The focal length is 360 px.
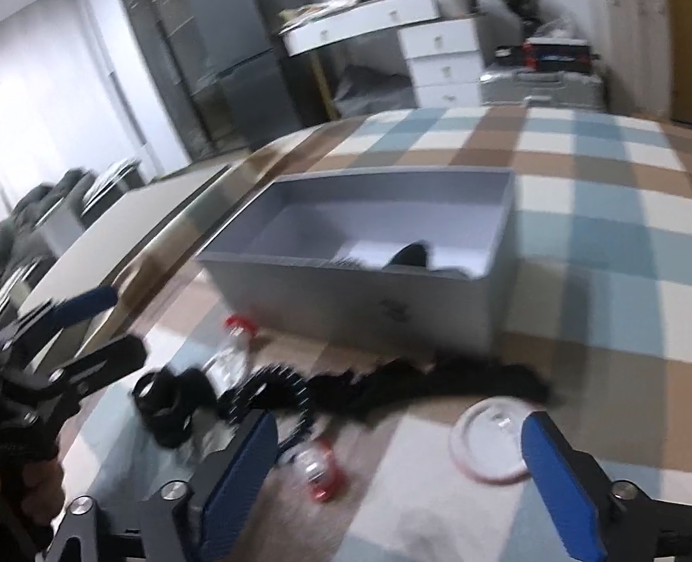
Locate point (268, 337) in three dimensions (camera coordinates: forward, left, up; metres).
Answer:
(0.240, 0.053, -0.037)

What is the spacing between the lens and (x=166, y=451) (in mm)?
195

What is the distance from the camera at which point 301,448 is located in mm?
167

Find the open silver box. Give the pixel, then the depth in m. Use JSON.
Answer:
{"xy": [379, 285], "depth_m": 0.157}

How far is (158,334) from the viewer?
296 mm

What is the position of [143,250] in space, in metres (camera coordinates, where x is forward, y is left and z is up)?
(0.363, 0.230, 0.038)

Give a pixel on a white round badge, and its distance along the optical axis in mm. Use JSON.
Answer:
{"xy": [488, 447], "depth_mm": 137}

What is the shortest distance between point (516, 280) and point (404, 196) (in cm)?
9.0

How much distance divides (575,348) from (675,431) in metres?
0.071

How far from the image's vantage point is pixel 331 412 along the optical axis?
0.592 feet

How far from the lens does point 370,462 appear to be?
153 mm

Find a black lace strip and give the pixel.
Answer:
[437, 385]

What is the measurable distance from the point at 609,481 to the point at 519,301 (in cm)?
14.5

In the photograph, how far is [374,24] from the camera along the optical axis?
1.359 m

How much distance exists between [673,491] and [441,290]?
139 millimetres

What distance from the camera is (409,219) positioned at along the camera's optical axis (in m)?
0.243

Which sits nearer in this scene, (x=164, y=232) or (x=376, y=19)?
(x=164, y=232)

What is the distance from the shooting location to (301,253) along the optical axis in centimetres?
29.8

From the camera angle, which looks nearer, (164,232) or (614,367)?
(614,367)

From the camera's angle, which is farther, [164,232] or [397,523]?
[164,232]
